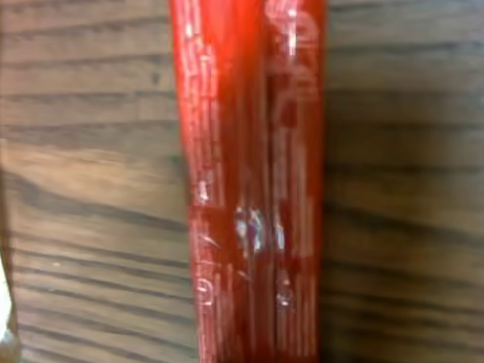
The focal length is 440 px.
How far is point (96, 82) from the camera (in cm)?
9.4
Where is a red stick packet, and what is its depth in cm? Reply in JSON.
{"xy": [250, 192], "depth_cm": 8.2}
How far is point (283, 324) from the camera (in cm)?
8.7
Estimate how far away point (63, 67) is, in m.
0.10
